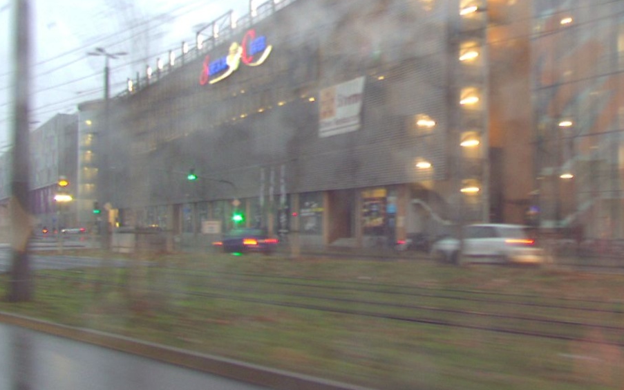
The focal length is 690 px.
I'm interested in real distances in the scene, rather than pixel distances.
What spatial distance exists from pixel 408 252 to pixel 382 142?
1298cm

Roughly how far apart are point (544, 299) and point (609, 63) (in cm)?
2883

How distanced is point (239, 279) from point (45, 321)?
12.3m

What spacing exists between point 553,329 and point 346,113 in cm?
4626

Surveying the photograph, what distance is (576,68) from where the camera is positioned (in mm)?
38968

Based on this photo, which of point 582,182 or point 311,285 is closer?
point 311,285

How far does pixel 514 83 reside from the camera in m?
47.8

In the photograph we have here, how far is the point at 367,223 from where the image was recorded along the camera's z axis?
177 ft

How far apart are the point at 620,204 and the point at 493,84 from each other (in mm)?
14977

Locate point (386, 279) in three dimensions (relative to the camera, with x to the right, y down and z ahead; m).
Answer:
(2.21, 2.41, 20.09)

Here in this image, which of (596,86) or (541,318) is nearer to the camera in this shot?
(541,318)

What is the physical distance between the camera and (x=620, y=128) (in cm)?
3820

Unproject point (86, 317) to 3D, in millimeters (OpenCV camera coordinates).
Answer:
(-3238, 1719, 10173)

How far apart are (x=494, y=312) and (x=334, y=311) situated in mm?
3025

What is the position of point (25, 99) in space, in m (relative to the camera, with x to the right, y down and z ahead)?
(-5.02, -1.62, 12.57)

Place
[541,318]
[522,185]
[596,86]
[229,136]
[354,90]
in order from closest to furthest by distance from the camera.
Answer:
[541,318] → [596,86] → [522,185] → [354,90] → [229,136]

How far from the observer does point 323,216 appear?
5976 cm

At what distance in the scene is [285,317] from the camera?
36.1ft

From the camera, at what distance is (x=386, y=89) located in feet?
167

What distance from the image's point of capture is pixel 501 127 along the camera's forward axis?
4883cm

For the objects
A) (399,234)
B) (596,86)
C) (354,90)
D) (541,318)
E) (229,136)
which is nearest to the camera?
(541,318)

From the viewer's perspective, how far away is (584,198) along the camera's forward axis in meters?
40.1

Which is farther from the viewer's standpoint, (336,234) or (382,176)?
(336,234)
